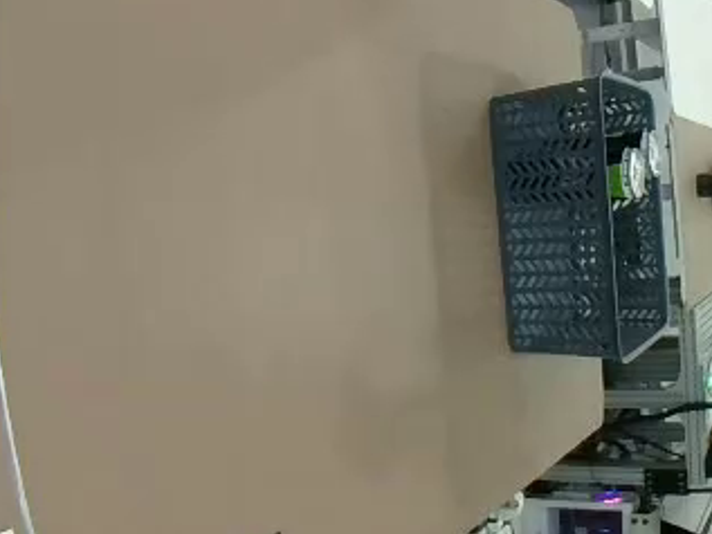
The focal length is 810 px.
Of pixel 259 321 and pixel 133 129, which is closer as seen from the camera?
pixel 133 129

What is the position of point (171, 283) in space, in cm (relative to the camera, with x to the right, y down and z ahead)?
(-11.1, 0.9, 47.9)

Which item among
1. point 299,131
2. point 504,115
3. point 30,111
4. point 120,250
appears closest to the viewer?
point 30,111

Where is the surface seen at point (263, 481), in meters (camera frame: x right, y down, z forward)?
(-0.065, 0.143, 0.533)

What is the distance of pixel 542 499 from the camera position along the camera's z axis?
3.003 m

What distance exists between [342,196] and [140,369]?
0.231 m

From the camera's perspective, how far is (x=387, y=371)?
2.175ft

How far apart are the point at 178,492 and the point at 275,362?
11.9cm

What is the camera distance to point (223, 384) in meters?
0.509

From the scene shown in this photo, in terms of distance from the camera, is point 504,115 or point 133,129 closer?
point 133,129

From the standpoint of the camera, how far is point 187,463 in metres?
0.478

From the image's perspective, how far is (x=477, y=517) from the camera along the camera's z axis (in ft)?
2.558

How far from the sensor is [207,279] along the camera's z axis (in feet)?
1.652

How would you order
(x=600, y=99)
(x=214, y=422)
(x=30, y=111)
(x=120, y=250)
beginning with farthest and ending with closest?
(x=600, y=99) → (x=214, y=422) → (x=120, y=250) → (x=30, y=111)

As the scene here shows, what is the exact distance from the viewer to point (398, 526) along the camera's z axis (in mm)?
664

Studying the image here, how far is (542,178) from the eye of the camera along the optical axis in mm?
804

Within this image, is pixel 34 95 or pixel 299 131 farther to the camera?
pixel 299 131

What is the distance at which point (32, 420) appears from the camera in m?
0.391

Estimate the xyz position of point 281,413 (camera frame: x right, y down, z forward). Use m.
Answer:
(-0.053, 0.100, 0.553)

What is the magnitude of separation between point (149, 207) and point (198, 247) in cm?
4.7

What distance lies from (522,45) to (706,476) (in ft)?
7.325

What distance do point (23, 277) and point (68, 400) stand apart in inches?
2.71

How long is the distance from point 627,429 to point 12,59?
279.4 centimetres
